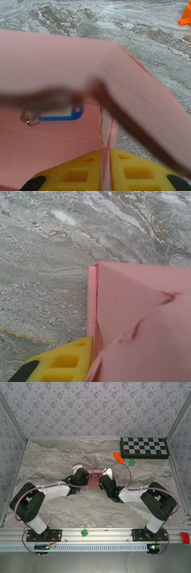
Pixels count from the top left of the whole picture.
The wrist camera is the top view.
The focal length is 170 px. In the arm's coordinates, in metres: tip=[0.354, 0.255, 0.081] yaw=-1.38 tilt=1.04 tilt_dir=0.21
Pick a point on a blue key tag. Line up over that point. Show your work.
Blue key tag: at (59, 115)
Going straight down, the gripper lands at: (108, 175)
Offset right in the picture ≈ -0.048 m
Offset up in the picture ≈ 0.056 m
Picture right, in the arm's axes = (cos(yaw), sin(yaw)) = (cos(-1.38), sin(-1.38)) = (0.190, -0.982)
Picture up, in the arm's axes = (-sin(yaw), cos(yaw)) = (0.982, 0.190)
Move = offset right × picture right + offset up × picture up = -0.048 × (0.190, -0.982) + 0.056 × (0.982, 0.190) = (0.046, 0.058) m
New position = tip + move = (0.354, 0.255) + (0.046, 0.058) = (0.400, 0.313) m
Distance to move = √(0.046² + 0.058²) = 0.074 m
Already lined up (within 0.02 m)? 0.074 ≥ 0.02, so no
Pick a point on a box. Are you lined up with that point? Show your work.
Box: at (4, 154)
Going straight down, the gripper lands at: (108, 175)
Offset right in the picture ≈ -0.095 m
Offset up in the picture ≈ 0.019 m
Picture right, in the arm's axes = (cos(yaw), sin(yaw)) = (cos(-1.38), sin(-1.38)) = (0.190, -0.982)
Picture up, in the arm's axes = (-sin(yaw), cos(yaw)) = (0.982, 0.190)
Move = offset right × picture right + offset up × picture up = -0.095 × (0.190, -0.982) + 0.019 × (0.982, 0.190) = (0.001, 0.097) m
New position = tip + move = (0.354, 0.255) + (0.001, 0.097) = (0.355, 0.352) m
Distance to move = √(0.001² + 0.097²) = 0.097 m
Lined up (within 0.02 m)? 0.097 ≥ 0.02, so no
